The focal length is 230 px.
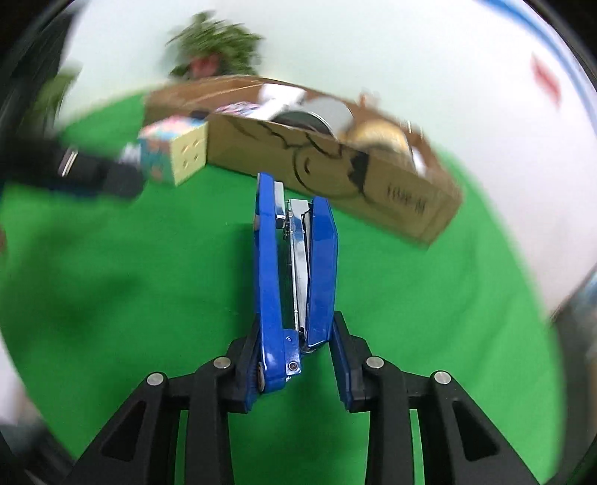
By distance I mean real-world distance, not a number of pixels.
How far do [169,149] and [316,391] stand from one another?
0.836 ft

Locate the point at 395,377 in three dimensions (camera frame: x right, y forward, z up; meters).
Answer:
(0.035, 0.070, -0.042)

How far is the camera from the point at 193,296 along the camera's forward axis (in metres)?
0.148

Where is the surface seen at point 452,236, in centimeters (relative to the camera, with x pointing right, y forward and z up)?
(20.1, 25.1, 3.0)

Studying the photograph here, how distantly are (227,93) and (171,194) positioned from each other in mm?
247

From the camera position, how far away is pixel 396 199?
218 millimetres

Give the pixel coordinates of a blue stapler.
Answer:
[294, 276]

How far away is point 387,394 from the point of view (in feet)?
0.202

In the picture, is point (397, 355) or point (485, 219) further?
point (485, 219)

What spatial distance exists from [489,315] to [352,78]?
1023mm

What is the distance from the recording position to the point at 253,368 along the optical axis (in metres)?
0.083

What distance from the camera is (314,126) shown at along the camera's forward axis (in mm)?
207

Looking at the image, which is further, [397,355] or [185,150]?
[185,150]

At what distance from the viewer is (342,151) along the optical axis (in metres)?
0.203

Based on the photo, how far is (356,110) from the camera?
43.4 cm

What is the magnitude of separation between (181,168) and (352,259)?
20.8 centimetres

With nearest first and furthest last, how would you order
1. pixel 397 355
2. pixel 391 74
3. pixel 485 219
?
1. pixel 397 355
2. pixel 485 219
3. pixel 391 74

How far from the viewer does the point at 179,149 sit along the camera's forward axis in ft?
0.678
